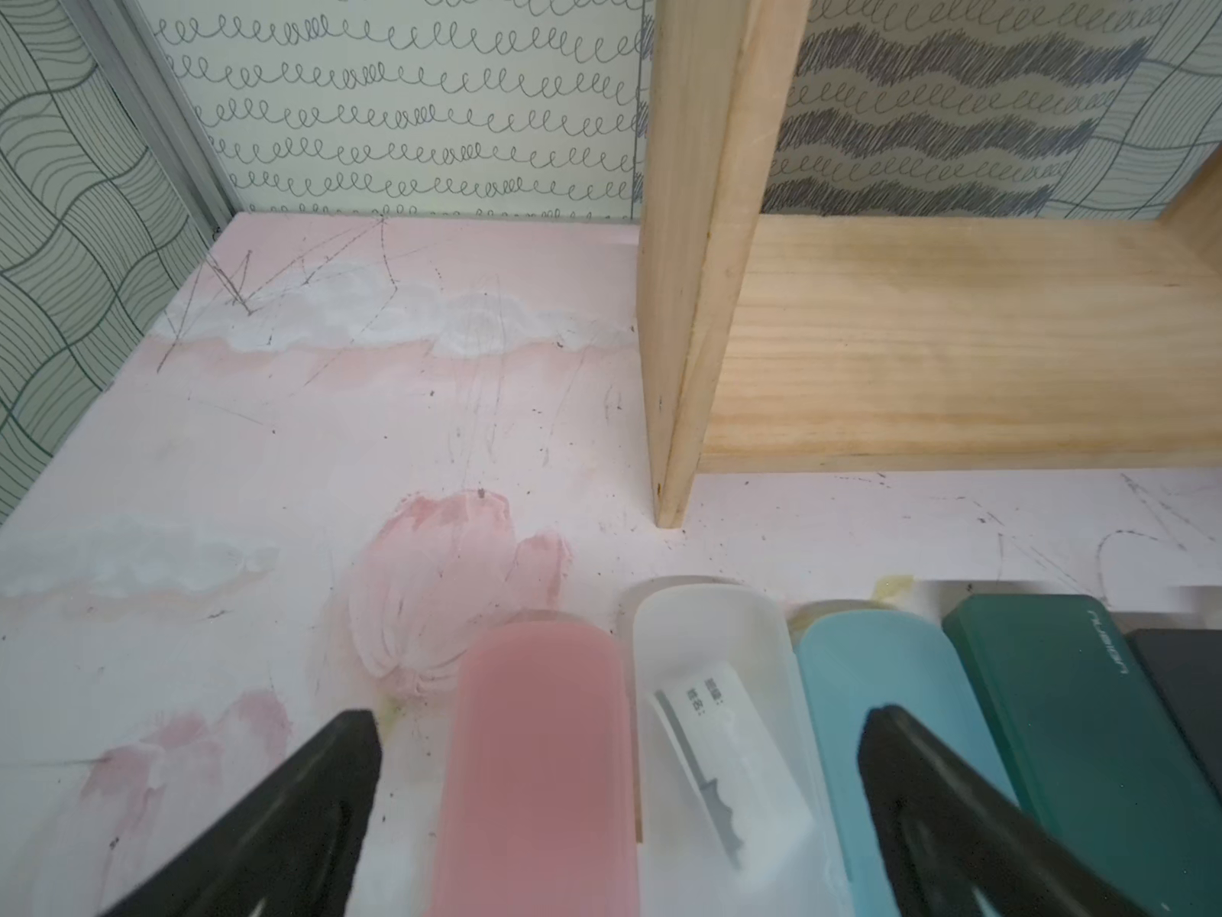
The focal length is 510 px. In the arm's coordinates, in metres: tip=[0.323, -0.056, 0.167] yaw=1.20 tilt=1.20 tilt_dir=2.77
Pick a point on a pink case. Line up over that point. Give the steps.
Pink case: pixel (535, 835)
Spot straight below the gripper: (614, 837)
Error right in the picture ≈ -0.030 m
Error up in the picture ≈ 0.000 m
Picture right, in the arm's axes = (cos(yaw), sin(yaw)) = (cos(1.20), sin(1.20)) = (0.362, 0.932)
Picture up, in the arm's axes = (-sin(yaw), cos(yaw)) = (-0.932, 0.362)
Move = error right × picture right + error up × picture up = -0.030 × (0.362, 0.932) + 0.000 × (-0.932, 0.362) = (-0.011, -0.028) m
Goal = tip + move = (0.323, -0.056) + (-0.011, -0.028) = (0.312, -0.084) m
Length of the move = √((-0.011)² + (-0.028)²) = 0.030 m
Already lined up (within 0.02 m)? 0.030 ≥ 0.02, so no
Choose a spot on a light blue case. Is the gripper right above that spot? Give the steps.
Light blue case: pixel (876, 657)
Spot straight below the gripper: (614, 837)
Error right in the picture ≈ 0.121 m
Error up in the picture ≈ 0.064 m
Picture right, in the arm's axes = (cos(yaw), sin(yaw)) = (cos(1.20), sin(1.20)) = (0.362, 0.932)
Picture up, in the arm's axes = (-sin(yaw), cos(yaw)) = (-0.932, 0.362)
Move = error right × picture right + error up × picture up = 0.121 × (0.362, 0.932) + 0.064 × (-0.932, 0.362) = (-0.016, 0.136) m
Goal = tip + move = (0.323, -0.056) + (-0.016, 0.136) = (0.307, 0.080) m
Length of the move = √((-0.016)² + 0.136²) = 0.137 m
Lined up (within 0.02 m)? 0.137 ≥ 0.02, so no
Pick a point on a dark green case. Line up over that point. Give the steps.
Dark green case: pixel (1110, 785)
Spot straight below the gripper: (614, 837)
Error right in the picture ≈ 0.198 m
Error up in the picture ≈ 0.016 m
Picture right, in the arm's axes = (cos(yaw), sin(yaw)) = (cos(1.20), sin(1.20)) = (0.362, 0.932)
Picture up, in the arm's axes = (-sin(yaw), cos(yaw)) = (-0.932, 0.362)
Move = error right × picture right + error up × picture up = 0.198 × (0.362, 0.932) + 0.016 × (-0.932, 0.362) = (0.057, 0.190) m
Goal = tip + move = (0.323, -0.056) + (0.057, 0.190) = (0.380, 0.134) m
Length of the move = √(0.057² + 0.190²) = 0.198 m
Already lined up (within 0.02 m)? 0.198 ≥ 0.02, so no
